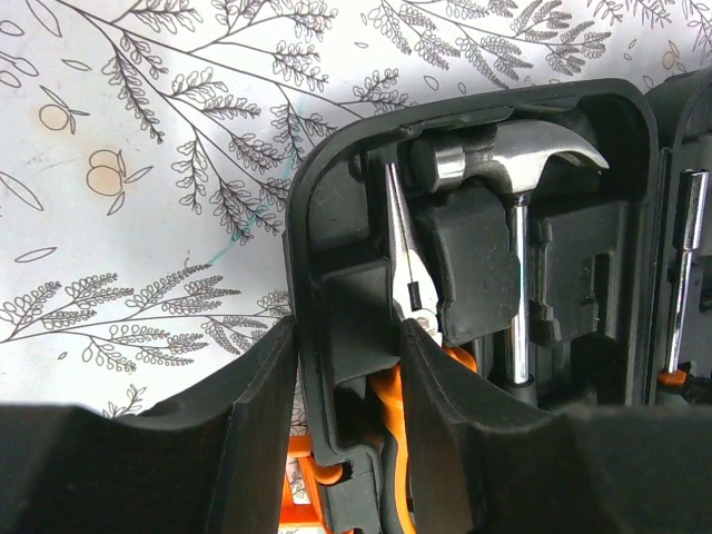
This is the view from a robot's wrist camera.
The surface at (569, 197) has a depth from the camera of 176 millimeters.
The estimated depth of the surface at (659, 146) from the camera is 182 millimeters.
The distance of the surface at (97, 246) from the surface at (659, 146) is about 218 millimeters.
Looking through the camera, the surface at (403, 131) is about 138 millimeters away.
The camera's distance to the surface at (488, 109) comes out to 141 millimeters.
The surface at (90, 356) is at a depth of 139 millimeters.
